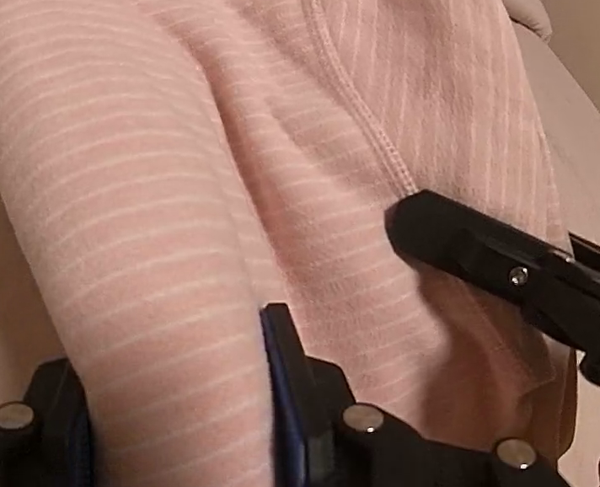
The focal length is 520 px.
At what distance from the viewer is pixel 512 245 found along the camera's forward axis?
0.366 ft

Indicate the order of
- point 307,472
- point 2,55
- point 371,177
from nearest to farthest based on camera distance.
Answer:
point 307,472
point 2,55
point 371,177

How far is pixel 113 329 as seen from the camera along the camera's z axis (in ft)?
0.276

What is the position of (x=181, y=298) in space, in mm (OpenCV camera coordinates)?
(-21, 10, 90)

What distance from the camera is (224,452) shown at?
0.082 m

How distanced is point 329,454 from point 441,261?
6.0 cm

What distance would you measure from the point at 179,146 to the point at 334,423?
2.55 inches

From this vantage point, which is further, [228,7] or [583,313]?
[228,7]

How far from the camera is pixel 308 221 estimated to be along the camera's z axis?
0.136 meters

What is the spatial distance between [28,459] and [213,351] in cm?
3.6

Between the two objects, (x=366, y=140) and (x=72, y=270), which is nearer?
(x=72, y=270)

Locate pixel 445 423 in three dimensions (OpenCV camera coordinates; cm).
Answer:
(4.2, 5.0, 13.6)

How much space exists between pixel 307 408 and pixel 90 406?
0.122ft

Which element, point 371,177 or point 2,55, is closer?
point 2,55

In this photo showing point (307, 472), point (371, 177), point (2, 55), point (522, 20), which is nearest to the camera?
point (307, 472)

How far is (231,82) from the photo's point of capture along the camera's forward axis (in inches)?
5.57

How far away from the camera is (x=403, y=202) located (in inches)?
5.25

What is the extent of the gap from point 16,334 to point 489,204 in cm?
19.1

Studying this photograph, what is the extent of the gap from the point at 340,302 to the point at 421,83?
0.234 feet

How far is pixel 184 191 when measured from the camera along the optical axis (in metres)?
0.102

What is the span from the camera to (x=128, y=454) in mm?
81

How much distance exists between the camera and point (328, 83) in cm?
15.2

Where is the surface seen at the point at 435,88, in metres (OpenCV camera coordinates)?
(0.043, -0.046, 0.152)
